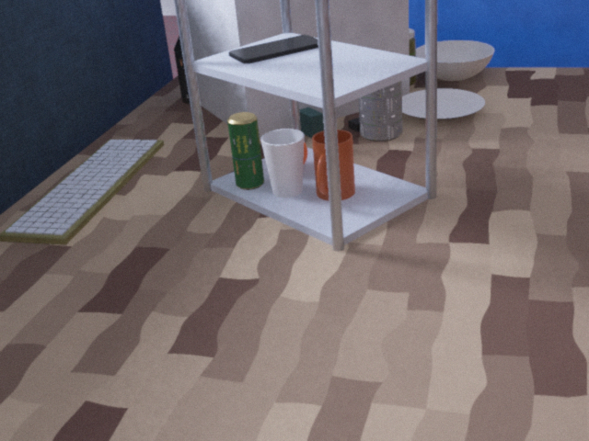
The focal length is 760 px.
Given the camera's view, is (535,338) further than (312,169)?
No

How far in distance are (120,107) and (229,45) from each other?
467 mm

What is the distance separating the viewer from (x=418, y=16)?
7.231ft

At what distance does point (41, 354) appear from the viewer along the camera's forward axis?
3.334 feet

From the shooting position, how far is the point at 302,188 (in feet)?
4.45

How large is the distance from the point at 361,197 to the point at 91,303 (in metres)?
0.49

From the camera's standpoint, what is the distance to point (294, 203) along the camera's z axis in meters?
1.32

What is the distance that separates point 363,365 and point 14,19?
3.398 feet

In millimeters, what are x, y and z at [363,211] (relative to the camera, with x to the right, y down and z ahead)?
(117, -15, 1269)

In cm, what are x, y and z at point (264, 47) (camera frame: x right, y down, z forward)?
(-5.3, -30.6, 133.4)

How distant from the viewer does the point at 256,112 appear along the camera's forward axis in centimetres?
160.7

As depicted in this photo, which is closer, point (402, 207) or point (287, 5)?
point (402, 207)

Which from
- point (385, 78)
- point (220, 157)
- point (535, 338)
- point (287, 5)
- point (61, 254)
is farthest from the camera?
point (220, 157)

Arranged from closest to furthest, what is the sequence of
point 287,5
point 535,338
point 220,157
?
point 535,338 → point 287,5 → point 220,157

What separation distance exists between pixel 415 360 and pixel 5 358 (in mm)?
543

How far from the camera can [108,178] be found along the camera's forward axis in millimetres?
1475

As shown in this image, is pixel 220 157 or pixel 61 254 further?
pixel 220 157

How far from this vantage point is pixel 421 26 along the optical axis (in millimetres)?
2216

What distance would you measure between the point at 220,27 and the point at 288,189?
1.538 ft

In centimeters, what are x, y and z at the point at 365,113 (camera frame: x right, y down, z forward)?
(14.6, -21.9, 154.6)

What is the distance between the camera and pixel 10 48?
1.50 meters

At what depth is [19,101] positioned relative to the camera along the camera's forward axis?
1.54 m

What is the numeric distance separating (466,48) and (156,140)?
848mm
